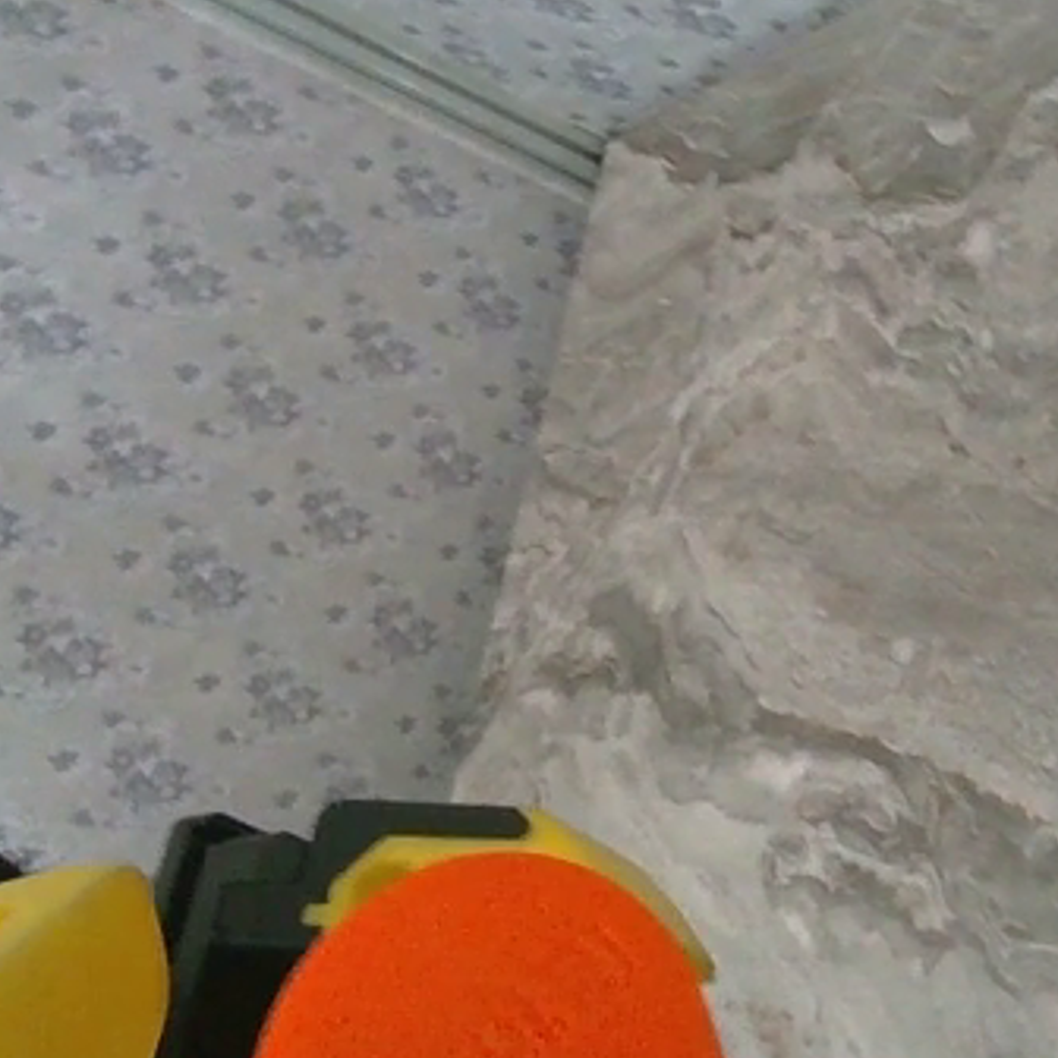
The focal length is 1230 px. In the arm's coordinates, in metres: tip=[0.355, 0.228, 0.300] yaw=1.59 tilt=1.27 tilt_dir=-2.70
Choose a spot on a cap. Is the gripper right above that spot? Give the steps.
Cap: pixel (489, 1046)
Where the gripper would land: right of the picture
Gap right in the picture ≈ -0.050 m
Gap up in the picture ≈ -0.001 m
Picture right, in the arm's axes = (cos(yaw), sin(yaw)) = (cos(1.59), sin(1.59)) = (-0.019, 1.000)
Picture up, in the arm's axes = (-sin(yaw), cos(yaw)) = (-1.000, -0.019)
Move = gap right * picture right + gap up * picture up = -0.050 * (-0.019, 1.000) + (-0.001) * (-1.000, -0.019) = (0.002, -0.050) m
Target = tip + move = (0.355, 0.228) + (0.002, -0.050) = (0.357, 0.178) m
Length of the move = sqrt(0.002^2 + (-0.050)^2) = 0.050 m
Lined up (within 0.02 m)? 0.050 >= 0.02, so no
